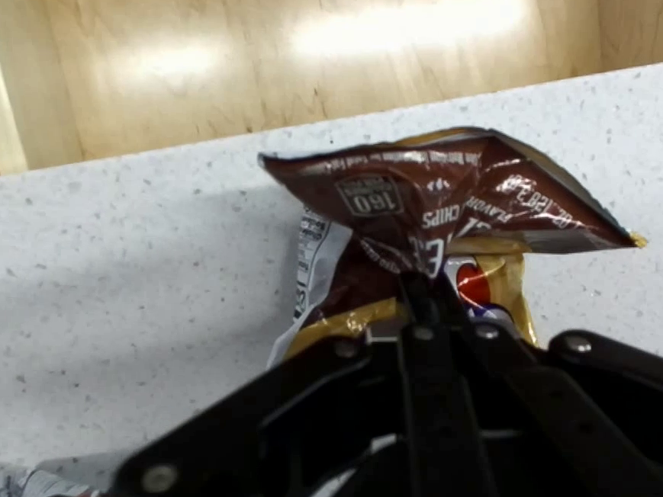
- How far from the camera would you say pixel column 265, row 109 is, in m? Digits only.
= 0.356
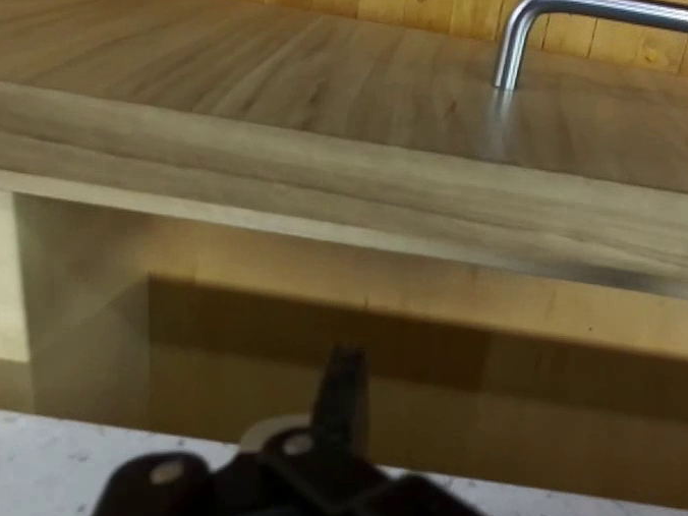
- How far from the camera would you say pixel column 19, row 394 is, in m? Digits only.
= 0.223
